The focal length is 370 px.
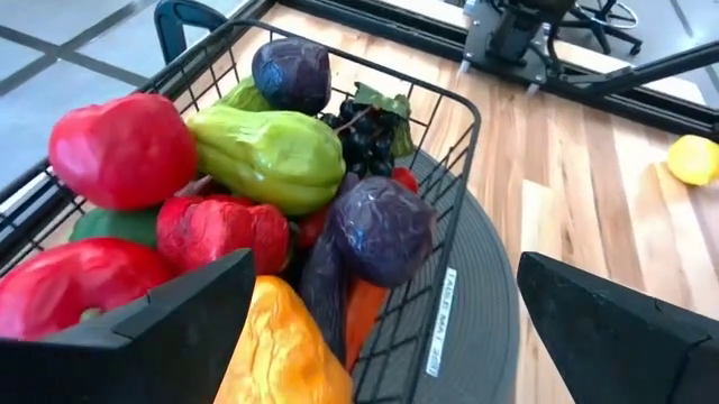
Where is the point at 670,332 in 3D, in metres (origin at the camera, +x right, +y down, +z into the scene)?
(0.053, 0.022, 0.062)

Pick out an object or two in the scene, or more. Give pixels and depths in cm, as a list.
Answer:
- purple onion (382, 229): 19.6 cm

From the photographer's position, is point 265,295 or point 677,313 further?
point 265,295

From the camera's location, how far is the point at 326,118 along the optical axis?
0.281m

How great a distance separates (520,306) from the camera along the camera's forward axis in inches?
12.95

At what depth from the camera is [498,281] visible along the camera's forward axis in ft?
1.113

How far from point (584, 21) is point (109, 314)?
319.8cm

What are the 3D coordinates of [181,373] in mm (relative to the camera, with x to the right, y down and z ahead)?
(-35, 32, 70)

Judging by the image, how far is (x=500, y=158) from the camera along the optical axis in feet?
1.453

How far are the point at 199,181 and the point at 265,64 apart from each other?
9.7 centimetres

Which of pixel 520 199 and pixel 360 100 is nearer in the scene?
pixel 360 100

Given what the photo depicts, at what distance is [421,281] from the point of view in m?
0.328

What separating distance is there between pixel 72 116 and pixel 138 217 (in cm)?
6.0

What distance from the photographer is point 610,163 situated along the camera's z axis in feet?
1.551

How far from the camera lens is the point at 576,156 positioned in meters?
0.469

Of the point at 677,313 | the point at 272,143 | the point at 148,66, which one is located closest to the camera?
the point at 677,313

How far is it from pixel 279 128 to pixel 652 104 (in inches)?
24.13

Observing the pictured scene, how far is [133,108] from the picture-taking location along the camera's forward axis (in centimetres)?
18.0
